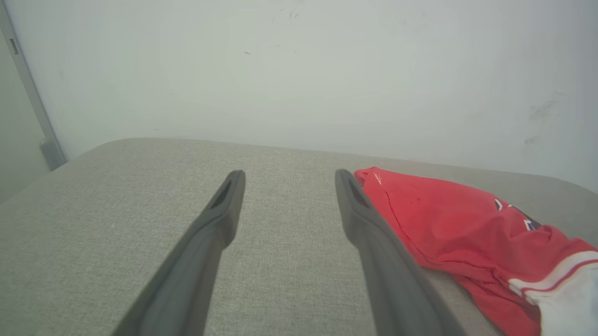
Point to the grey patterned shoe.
grey patterned shoe not visible

At what distance from the camera does the spot at (475,109) appear (cm)? Roughly is fine. Write numbers in words.
sixty-two centimetres

Find the garment and give the pixel.
(444,219)

